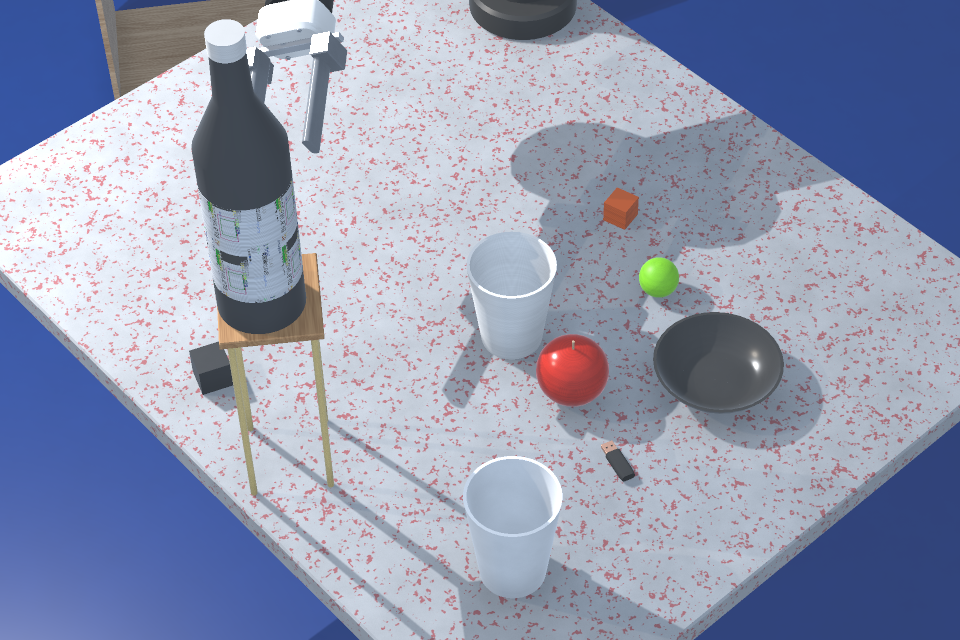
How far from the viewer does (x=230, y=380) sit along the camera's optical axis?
2003 mm

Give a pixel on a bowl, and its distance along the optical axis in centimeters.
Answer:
(718,362), 201.5 centimeters

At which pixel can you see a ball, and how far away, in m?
[659,277], 2.047 m

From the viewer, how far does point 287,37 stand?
1957mm

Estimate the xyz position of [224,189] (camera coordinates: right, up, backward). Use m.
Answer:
(-0.199, 0.102, -1.627)

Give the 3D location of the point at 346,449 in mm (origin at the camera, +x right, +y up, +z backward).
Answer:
(-125, -121, -1957)

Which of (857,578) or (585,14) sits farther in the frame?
(857,578)

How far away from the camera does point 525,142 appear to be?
222.2cm

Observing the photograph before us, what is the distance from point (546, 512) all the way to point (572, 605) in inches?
3.45

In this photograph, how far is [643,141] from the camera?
87.43 inches

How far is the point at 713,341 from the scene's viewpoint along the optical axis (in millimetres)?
2026

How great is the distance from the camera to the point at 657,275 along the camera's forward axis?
2.047 metres

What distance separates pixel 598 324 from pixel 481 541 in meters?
0.348

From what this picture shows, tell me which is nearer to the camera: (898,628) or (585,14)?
(585,14)

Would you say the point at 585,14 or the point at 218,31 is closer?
the point at 218,31

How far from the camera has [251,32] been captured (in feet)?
7.685

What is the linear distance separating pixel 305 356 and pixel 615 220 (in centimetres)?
35.3

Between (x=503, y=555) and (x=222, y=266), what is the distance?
345 millimetres

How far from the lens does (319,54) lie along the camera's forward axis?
1926mm
